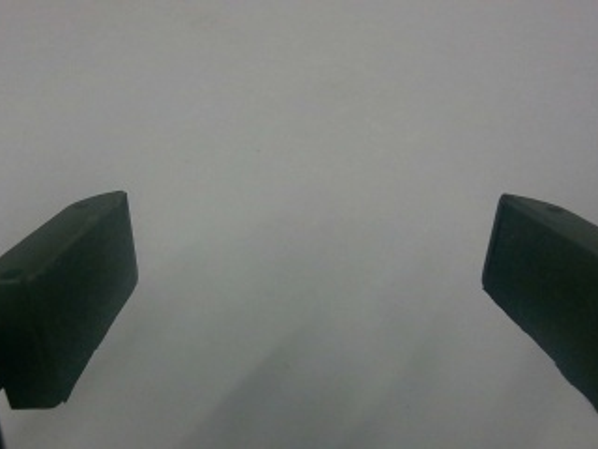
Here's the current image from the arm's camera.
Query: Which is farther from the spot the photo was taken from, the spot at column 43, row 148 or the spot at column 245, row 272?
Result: the spot at column 43, row 148
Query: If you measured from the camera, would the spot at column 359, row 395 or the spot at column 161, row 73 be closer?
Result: the spot at column 359, row 395
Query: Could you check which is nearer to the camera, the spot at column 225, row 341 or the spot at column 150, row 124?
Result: the spot at column 225, row 341
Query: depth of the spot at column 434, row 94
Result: approx. 9.0 inches
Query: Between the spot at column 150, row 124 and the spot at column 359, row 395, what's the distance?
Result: approx. 6.5 inches
